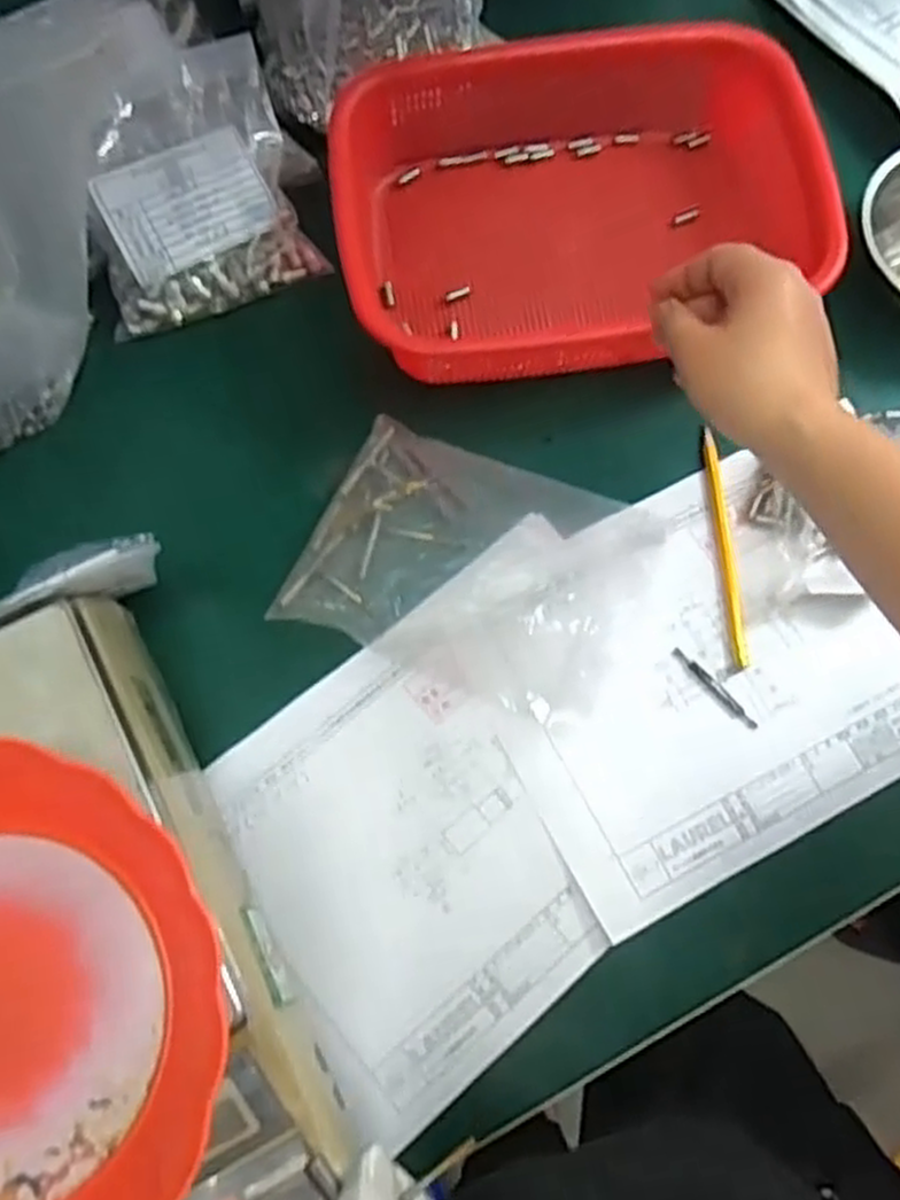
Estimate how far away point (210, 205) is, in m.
0.554
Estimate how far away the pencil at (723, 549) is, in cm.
54.4
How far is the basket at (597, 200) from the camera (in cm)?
57.2
